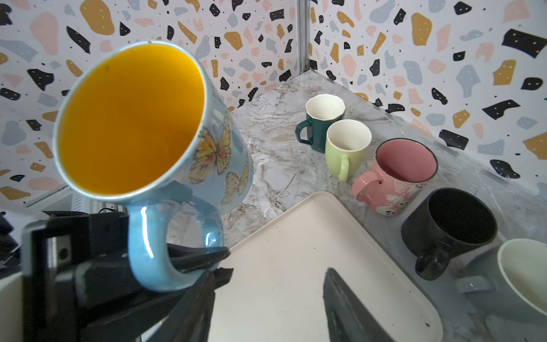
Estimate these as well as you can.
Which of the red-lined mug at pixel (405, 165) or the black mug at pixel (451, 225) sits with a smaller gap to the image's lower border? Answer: the black mug
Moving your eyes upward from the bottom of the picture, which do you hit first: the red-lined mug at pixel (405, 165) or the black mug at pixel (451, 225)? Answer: the black mug
